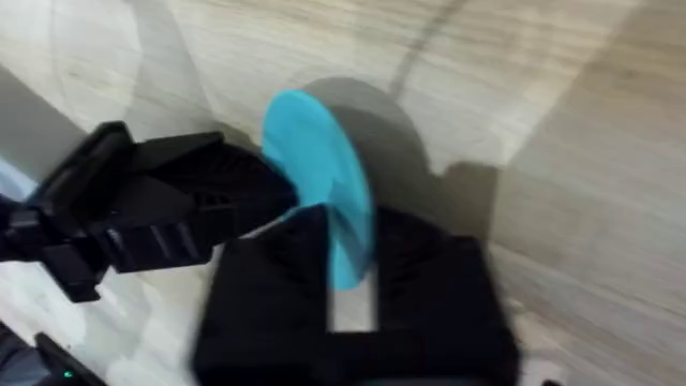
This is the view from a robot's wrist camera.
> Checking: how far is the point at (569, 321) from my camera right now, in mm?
199
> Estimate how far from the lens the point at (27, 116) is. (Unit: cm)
20.9
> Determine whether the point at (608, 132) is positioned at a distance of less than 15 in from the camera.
yes
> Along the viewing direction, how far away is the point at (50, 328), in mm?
581
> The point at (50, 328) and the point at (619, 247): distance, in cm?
71.6
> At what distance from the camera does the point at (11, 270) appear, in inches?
23.0
